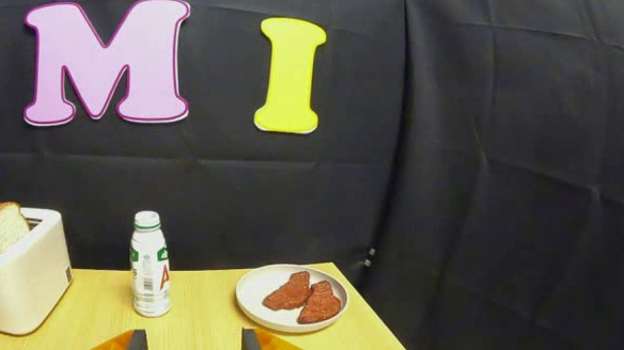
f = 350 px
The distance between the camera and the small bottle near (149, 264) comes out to 17.6 inches.
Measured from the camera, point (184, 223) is 28.7 inches away.
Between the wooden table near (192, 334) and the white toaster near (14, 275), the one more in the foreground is the white toaster.
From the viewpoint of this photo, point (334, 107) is 33.6 inches away.
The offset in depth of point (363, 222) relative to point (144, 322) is 20.8 inches.
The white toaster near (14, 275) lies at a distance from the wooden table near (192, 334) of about 11.3 inches.
